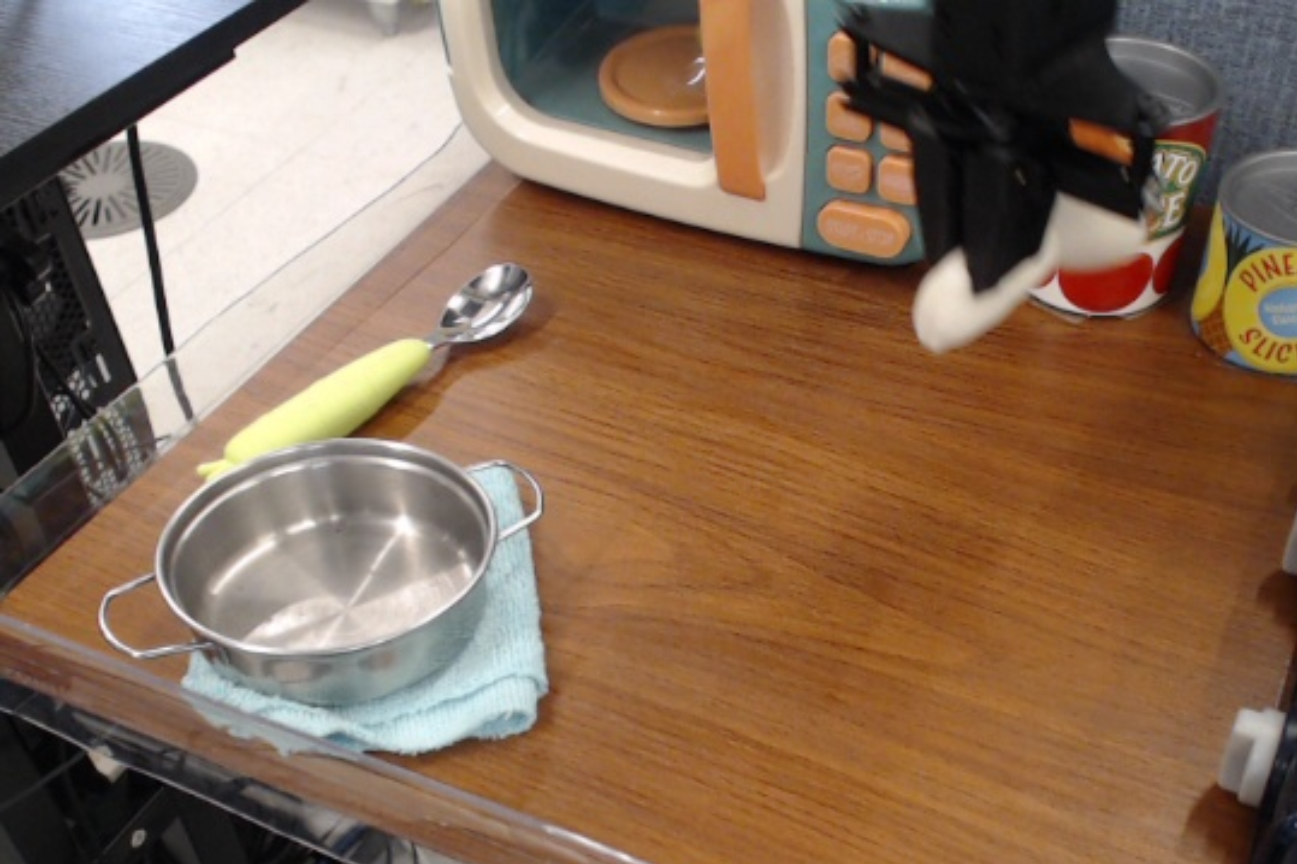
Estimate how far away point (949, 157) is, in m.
0.401
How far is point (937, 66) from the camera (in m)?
0.383
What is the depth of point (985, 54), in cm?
36.9
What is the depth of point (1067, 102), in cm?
36.9
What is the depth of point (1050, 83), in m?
0.375
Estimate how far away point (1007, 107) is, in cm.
37.5
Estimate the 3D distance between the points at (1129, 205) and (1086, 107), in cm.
2.7
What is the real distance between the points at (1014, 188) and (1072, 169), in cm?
1.6
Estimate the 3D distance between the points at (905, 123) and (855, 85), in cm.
2.8
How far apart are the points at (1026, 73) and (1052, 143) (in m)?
0.020
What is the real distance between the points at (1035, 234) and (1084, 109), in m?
0.038
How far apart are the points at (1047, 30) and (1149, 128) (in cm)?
3.7
